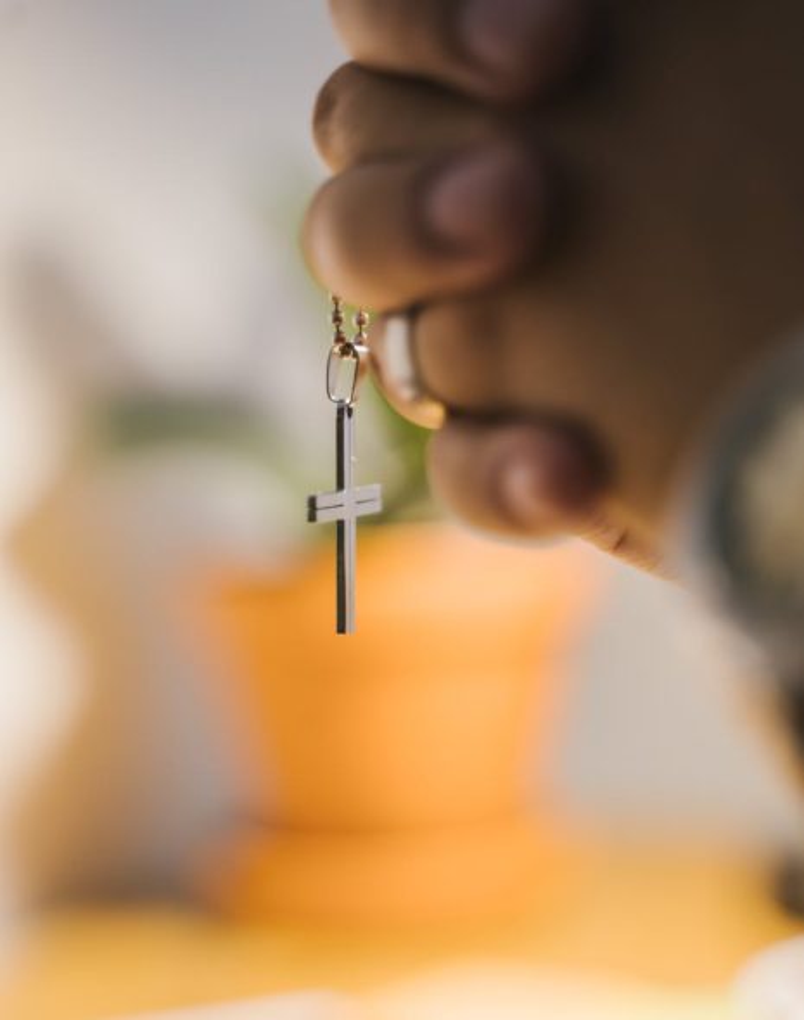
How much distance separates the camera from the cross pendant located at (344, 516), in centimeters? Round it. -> 33 centimeters.
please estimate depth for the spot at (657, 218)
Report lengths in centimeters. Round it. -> 23 centimeters.
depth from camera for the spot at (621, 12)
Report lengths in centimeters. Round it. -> 24 centimeters.
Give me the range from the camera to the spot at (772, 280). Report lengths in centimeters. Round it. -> 23 centimeters.
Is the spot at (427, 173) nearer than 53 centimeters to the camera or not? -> Yes.
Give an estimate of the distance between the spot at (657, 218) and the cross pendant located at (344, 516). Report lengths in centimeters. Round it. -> 10 centimeters.
